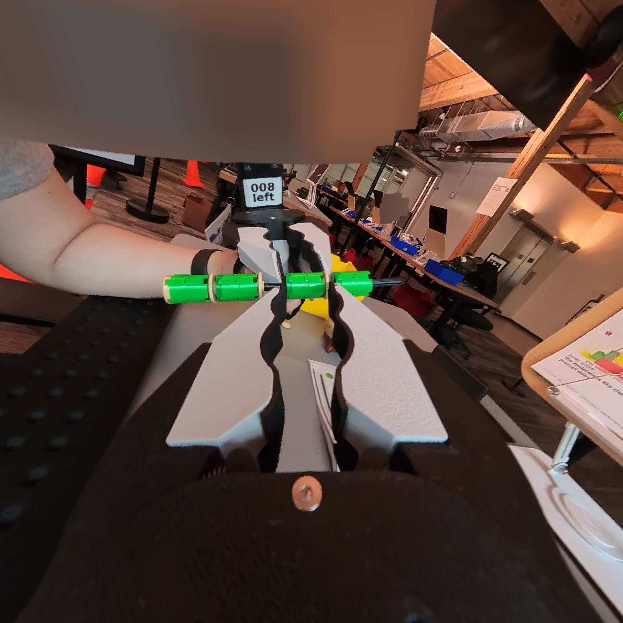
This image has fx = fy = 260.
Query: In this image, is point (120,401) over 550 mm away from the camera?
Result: no
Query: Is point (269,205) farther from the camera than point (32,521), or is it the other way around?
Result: point (269,205)
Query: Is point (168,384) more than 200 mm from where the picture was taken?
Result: no
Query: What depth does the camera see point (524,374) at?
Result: 413 mm
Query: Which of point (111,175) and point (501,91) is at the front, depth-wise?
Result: point (501,91)
